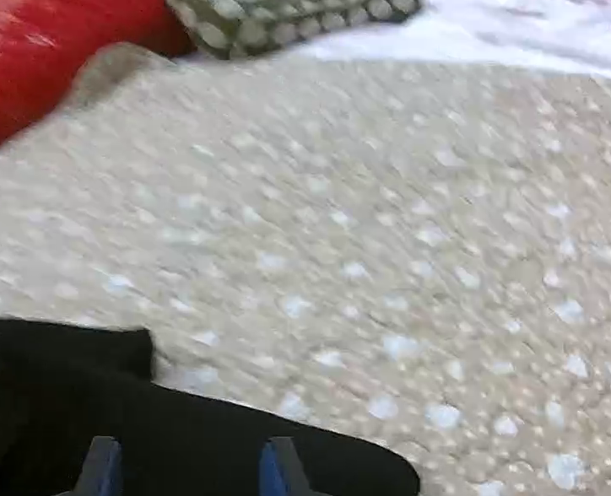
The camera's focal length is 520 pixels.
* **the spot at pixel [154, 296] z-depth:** 28.7 centimetres
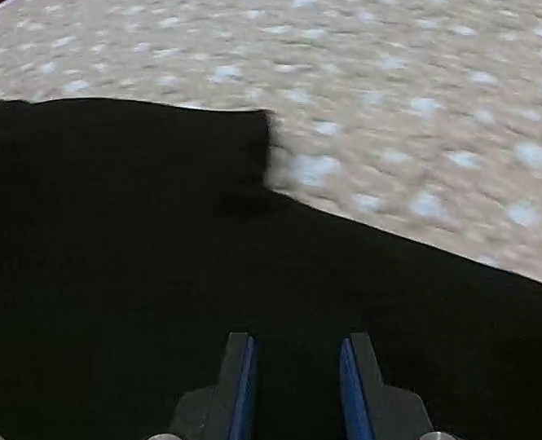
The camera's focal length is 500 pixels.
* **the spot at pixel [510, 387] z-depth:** 11.9 centimetres
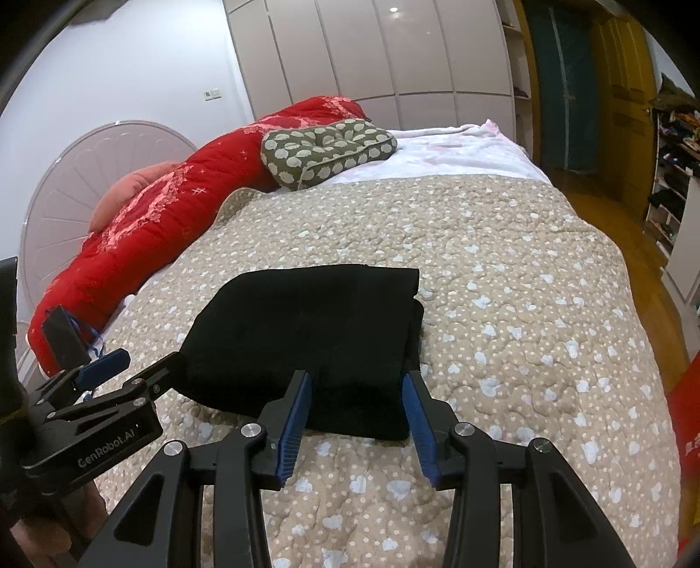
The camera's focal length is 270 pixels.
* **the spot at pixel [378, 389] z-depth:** 16.3 centimetres
